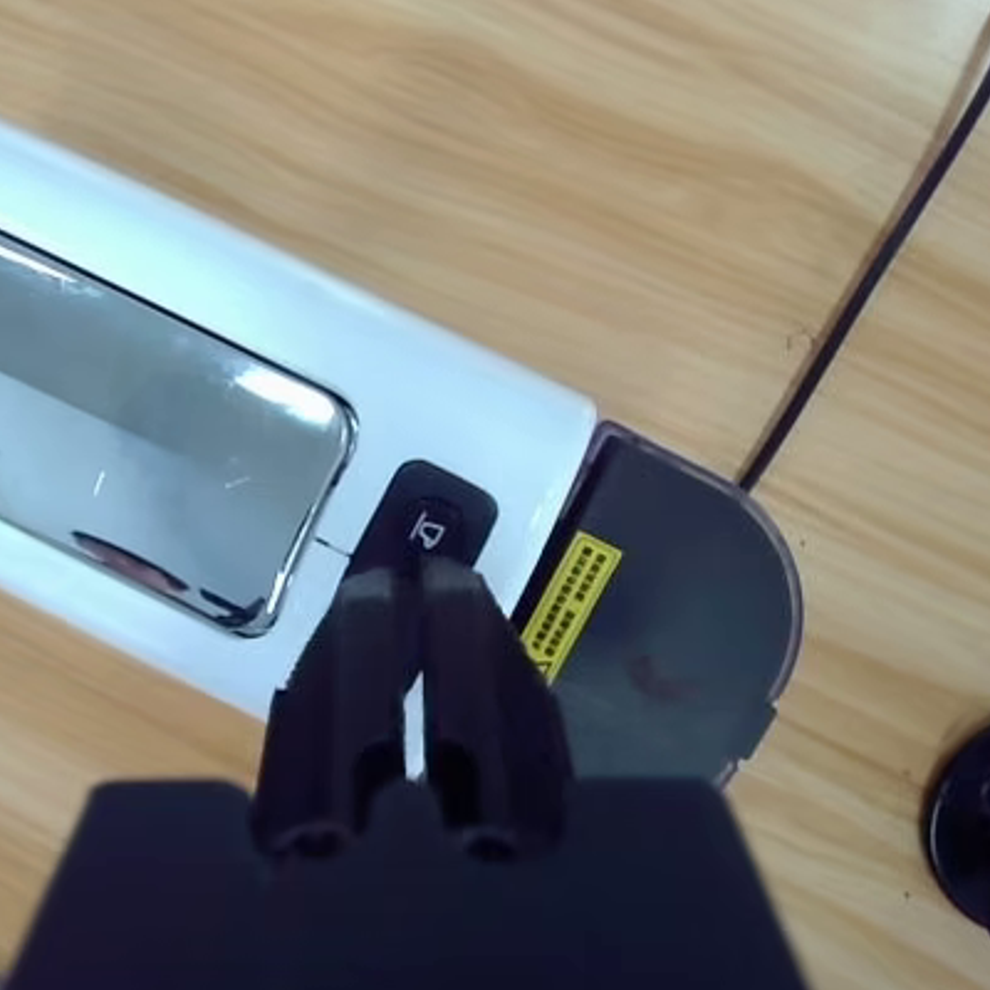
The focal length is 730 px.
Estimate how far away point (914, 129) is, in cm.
31.2
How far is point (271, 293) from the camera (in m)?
0.146
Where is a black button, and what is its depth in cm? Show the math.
Pixel: (441, 513)
Opposite edges: (377, 512), (474, 560)
Span in pixels = sqrt((474 - 377)^2 + (560 - 512)^2) = 108 px
Physical span ≈ 2.0 cm
Distance from the camera = focal length * physical span / span in pixels = 730 * 2.0 / 108 = 13.5 cm
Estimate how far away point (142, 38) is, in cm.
34.5
